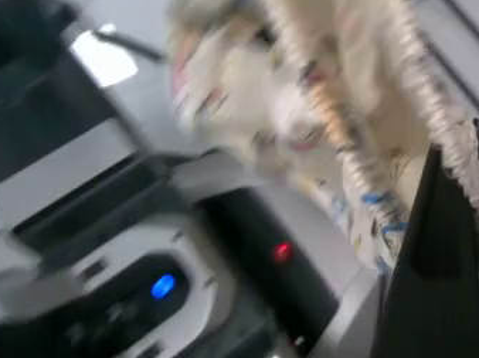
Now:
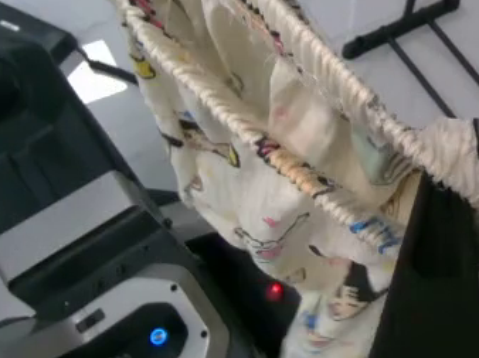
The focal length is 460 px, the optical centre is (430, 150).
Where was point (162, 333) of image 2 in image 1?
[168, 281]
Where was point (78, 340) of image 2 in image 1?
[82, 287]
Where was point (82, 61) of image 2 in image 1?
[85, 30]
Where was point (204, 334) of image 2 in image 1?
[210, 283]
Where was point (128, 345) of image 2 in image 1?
[132, 295]
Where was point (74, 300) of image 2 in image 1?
[79, 248]
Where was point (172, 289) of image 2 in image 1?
[176, 237]
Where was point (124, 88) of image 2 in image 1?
[127, 57]
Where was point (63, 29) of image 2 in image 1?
out of view
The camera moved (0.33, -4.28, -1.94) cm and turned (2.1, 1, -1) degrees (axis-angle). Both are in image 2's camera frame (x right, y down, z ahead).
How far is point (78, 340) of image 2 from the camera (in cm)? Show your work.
Same point in image 1: (82, 287)
Lens distortion: too large to triangulate
Estimated depth ≈ 44.0 cm
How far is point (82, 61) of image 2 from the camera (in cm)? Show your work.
Same point in image 1: (85, 30)
Lens distortion: too large to triangulate
Estimated depth ≈ 106.2 cm
